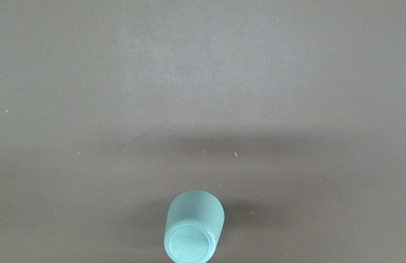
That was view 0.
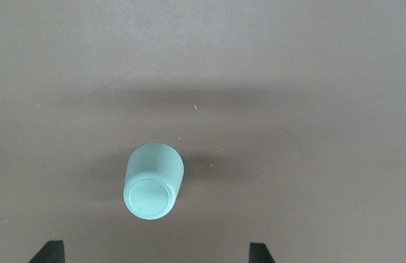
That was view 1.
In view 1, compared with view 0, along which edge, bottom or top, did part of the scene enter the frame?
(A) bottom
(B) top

A

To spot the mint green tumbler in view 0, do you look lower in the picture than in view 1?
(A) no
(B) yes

B

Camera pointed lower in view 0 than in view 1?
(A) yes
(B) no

B

